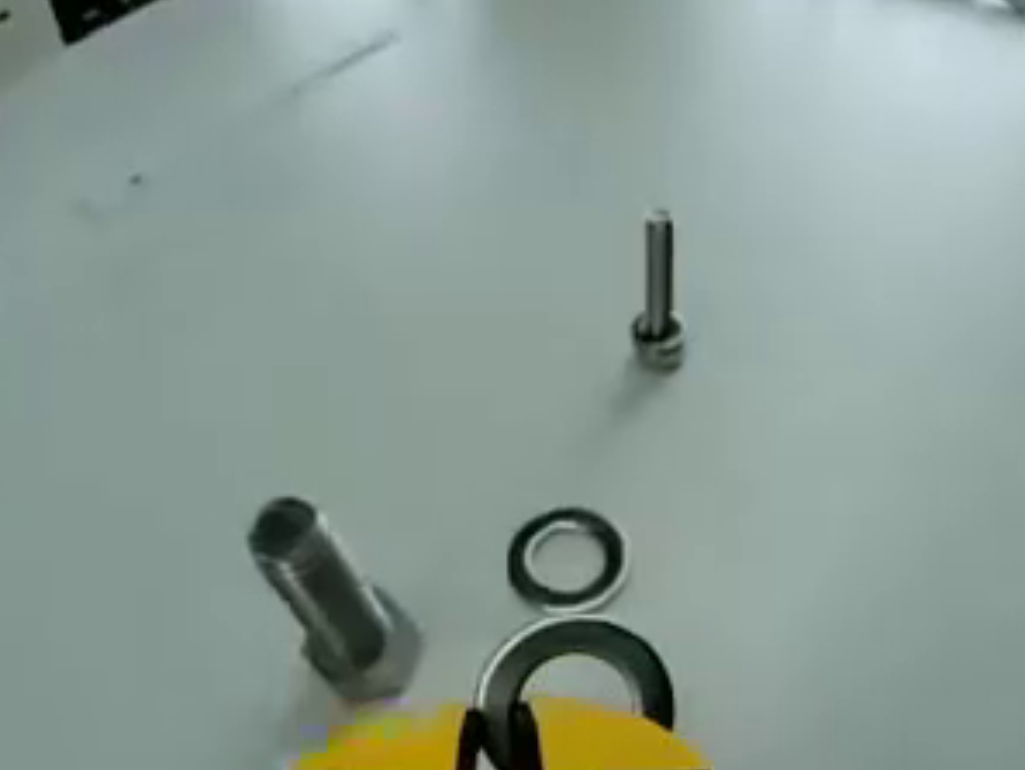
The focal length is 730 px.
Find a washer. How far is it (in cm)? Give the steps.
Location: (571, 519)
Endpoints: (509, 561), (626, 561)
Apparent size = 626 - 509 = 117 px
Physical size ~ 3.5 cm
Distance from the camera = focal length * physical size / apparent size = 730 * 3.5 / 117 = 21.8 cm
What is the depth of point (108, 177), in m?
0.465
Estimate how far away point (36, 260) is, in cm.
40.1
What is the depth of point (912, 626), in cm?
17.7
